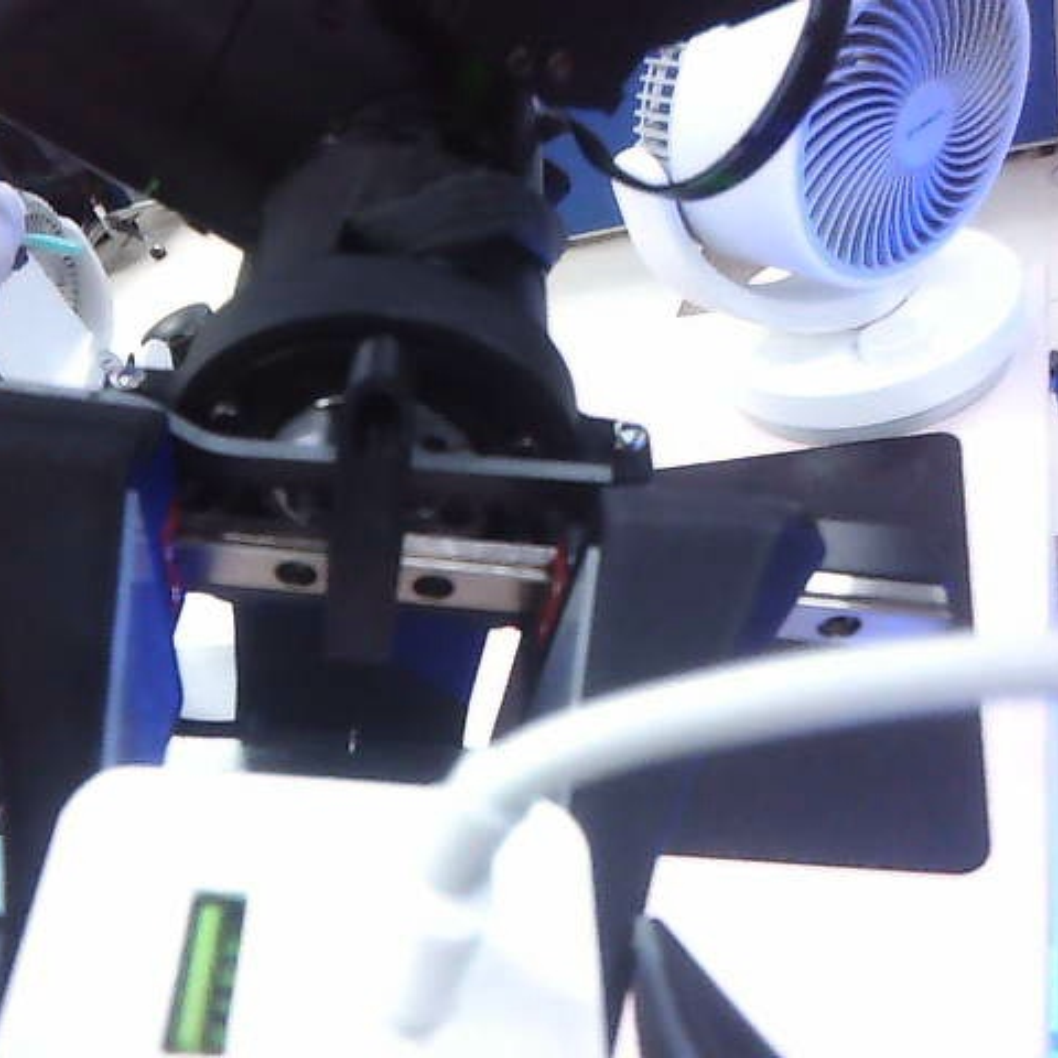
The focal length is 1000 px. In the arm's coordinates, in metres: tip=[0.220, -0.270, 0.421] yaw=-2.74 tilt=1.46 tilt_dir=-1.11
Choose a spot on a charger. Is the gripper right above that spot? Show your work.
Charger: at (292, 929)
Going straight down, the gripper lands at: (319, 932)
Offset right in the image ~ 0.009 m, ignoring height (the point only appears left of the landing spot because of the viewpoint)
Offset up in the image ~ -0.010 m
Image right, in the arm's axes = (cos(yaw), sin(yaw)) = (cos(-2.74), sin(-2.74)) = (-0.920, -0.391)
Image up, in the arm's axes = (-sin(yaw), cos(yaw)) = (0.391, -0.920)
Move = offset right * image right + offset up * image up = 0.009 * (-0.920, -0.391) + (-0.010) * (0.391, -0.920) = (-0.012, 0.006) m
Goal = tip + move = (0.220, -0.270) + (-0.012, 0.006) = (0.208, -0.264) m
Distance to move = sqrt((-0.012)**2 + 0.006**2) = 0.013 m
Lined up (within 0.02 m)? 0.013 < 0.02, so yes
